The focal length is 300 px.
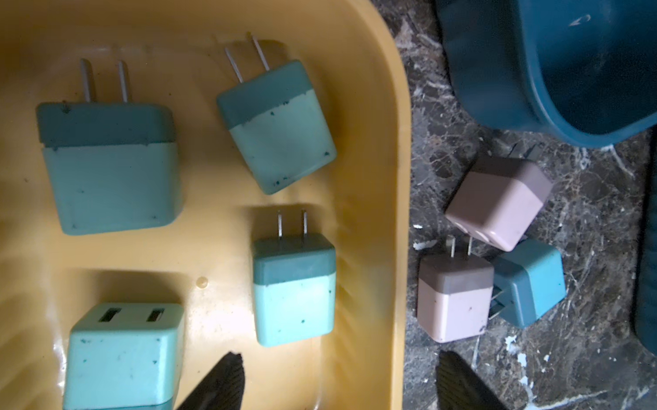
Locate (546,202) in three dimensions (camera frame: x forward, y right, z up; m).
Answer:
(0.218, 0.165, 0.002)

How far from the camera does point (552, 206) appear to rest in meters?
0.22

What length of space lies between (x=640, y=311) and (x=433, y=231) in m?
0.23

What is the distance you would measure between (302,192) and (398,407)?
10.5 cm

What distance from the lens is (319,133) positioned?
137mm

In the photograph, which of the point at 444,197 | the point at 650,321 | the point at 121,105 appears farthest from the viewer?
the point at 650,321

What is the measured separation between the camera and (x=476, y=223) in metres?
0.17

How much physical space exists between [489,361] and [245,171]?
0.742ft

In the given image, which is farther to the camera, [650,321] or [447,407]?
[650,321]

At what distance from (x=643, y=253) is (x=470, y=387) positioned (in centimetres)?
29.4

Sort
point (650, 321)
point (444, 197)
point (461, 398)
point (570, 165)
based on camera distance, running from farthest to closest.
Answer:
1. point (650, 321)
2. point (570, 165)
3. point (444, 197)
4. point (461, 398)

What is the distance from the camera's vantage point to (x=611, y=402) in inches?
11.29

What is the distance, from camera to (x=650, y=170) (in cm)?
24.4

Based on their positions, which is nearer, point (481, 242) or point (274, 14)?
point (274, 14)

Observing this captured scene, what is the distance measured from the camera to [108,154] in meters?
0.12

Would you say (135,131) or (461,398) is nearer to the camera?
(461,398)

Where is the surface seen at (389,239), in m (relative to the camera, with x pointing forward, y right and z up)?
(0.119, 0.025, -0.013)

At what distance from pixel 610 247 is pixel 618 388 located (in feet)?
0.49

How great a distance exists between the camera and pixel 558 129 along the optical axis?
0.412ft

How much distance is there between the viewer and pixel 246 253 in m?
0.16

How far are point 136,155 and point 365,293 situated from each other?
4.42 inches

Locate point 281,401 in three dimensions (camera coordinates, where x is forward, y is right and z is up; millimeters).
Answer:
(183, -28, -112)

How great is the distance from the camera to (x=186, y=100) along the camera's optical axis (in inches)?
5.58
